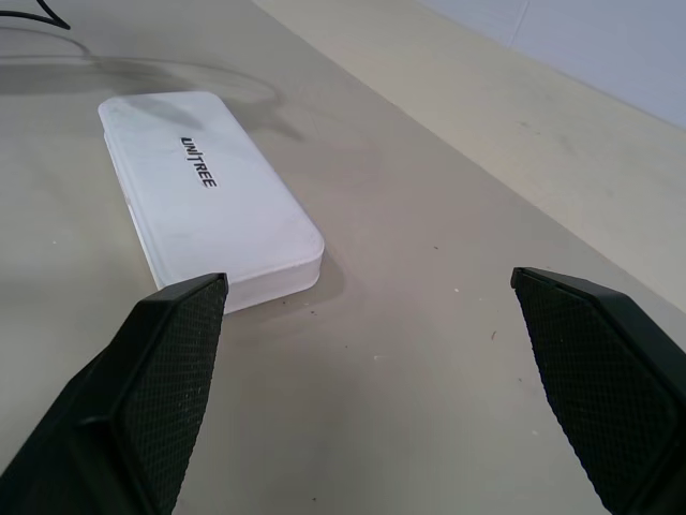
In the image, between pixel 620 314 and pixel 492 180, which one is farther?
pixel 492 180

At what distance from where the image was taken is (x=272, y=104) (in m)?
0.38

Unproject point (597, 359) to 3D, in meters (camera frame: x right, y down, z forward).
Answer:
(0.044, 0.017, 0.071)

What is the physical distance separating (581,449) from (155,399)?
7.3cm

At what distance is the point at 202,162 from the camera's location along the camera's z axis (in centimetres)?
25.5

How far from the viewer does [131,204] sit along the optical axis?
0.22 metres

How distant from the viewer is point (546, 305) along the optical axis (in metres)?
0.09

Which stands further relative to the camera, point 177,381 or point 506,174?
point 506,174

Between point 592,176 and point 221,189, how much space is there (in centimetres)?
36.2

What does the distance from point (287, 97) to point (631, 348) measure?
0.38m

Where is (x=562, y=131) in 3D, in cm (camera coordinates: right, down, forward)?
(25.9, -14.4, 48.1)

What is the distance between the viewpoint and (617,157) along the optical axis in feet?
1.50

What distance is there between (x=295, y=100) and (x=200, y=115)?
0.13m

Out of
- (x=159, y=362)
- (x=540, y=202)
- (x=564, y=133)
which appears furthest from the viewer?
(x=564, y=133)

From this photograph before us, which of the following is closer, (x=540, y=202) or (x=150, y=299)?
(x=150, y=299)

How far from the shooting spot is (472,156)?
39.4 centimetres

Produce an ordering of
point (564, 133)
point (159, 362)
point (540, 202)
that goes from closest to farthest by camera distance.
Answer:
point (159, 362), point (540, 202), point (564, 133)

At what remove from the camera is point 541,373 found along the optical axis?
0.297 ft

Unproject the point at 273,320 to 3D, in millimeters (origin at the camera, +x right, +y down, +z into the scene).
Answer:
(-32, 32, 215)

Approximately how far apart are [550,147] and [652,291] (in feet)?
0.68

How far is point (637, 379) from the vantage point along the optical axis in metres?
0.06

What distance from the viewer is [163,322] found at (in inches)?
2.74
